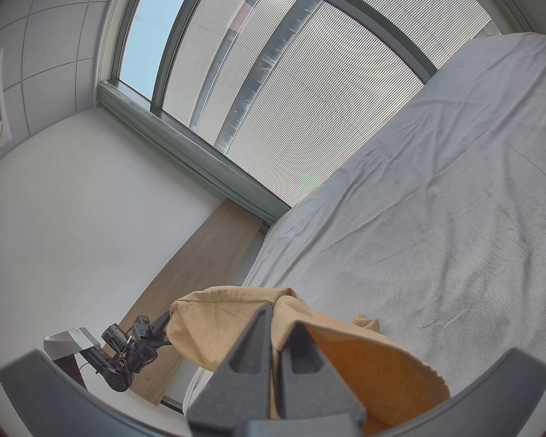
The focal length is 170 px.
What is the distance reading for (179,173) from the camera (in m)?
1.473

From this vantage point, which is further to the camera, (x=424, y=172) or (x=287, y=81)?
(x=287, y=81)

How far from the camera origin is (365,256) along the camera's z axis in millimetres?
379

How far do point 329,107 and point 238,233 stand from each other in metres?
1.129

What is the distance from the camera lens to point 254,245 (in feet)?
4.601

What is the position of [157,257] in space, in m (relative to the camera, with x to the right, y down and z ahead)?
(-0.759, 0.257, 0.993)

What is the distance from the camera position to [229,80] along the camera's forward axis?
3.376 feet

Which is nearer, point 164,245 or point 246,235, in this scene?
point 164,245

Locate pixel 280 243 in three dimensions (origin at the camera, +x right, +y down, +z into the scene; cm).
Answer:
(4.4, 14.6, 103.0)

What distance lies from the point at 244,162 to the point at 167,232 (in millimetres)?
827

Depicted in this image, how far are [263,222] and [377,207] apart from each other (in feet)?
3.862

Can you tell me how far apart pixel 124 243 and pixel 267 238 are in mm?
1035

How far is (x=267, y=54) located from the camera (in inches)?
33.78

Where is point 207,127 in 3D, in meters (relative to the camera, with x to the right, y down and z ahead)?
(-0.571, -0.785, 1.336)

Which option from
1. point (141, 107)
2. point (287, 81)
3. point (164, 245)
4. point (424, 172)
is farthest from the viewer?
point (141, 107)

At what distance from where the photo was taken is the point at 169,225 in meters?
1.166

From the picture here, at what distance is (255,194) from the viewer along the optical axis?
1398 millimetres

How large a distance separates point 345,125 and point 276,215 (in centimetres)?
88.1

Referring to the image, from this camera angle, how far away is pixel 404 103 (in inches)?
30.19

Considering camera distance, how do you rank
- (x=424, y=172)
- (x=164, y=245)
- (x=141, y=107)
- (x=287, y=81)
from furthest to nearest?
(x=141, y=107)
(x=164, y=245)
(x=287, y=81)
(x=424, y=172)

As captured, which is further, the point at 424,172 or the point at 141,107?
the point at 141,107

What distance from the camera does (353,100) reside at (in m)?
0.877

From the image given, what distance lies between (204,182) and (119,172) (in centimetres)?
76.3
